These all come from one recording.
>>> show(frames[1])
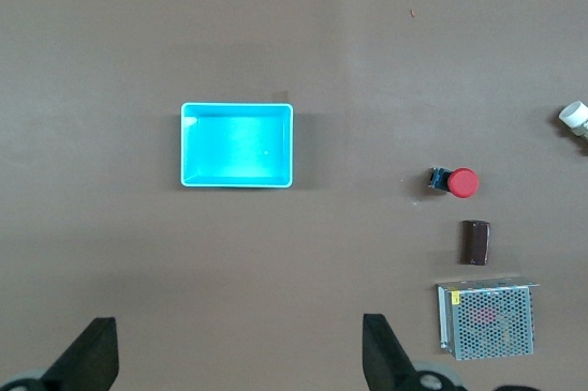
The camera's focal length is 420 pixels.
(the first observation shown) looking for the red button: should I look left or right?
right
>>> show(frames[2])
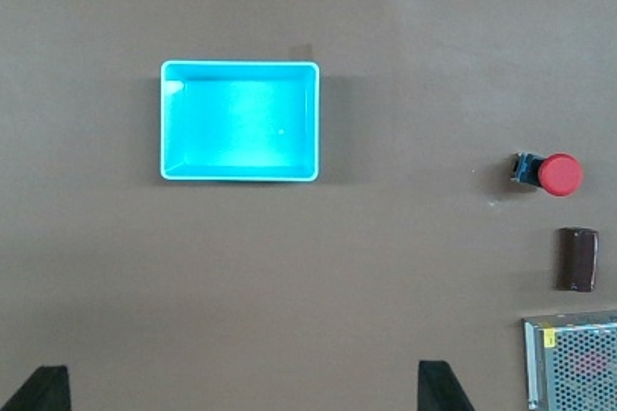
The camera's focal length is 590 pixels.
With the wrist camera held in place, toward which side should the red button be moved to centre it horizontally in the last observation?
left
